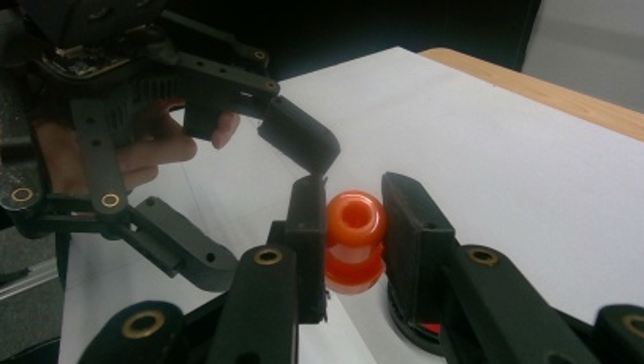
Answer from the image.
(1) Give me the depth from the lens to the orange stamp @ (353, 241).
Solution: 9.1 centimetres from the camera.
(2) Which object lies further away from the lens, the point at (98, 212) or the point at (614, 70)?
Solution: The point at (614, 70) lies farther out.
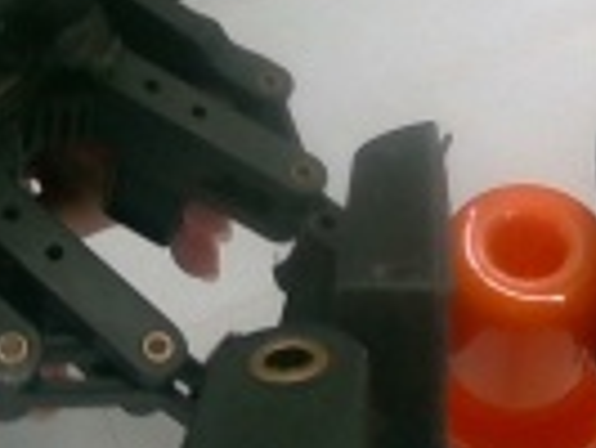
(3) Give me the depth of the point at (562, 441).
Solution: 9.6 centimetres from the camera.
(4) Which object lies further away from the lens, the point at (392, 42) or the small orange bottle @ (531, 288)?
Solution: The point at (392, 42) lies farther out.
